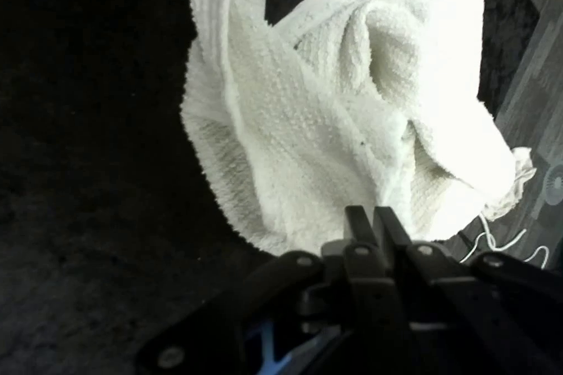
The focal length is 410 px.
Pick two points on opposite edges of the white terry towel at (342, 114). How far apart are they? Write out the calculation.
True size ≈ 18.2 cm
Edge pixels: (182, 114), (489, 114)
Apparent size = 489 - 182 = 307 px
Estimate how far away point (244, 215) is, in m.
0.228
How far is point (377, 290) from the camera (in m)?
0.100
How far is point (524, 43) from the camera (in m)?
0.337
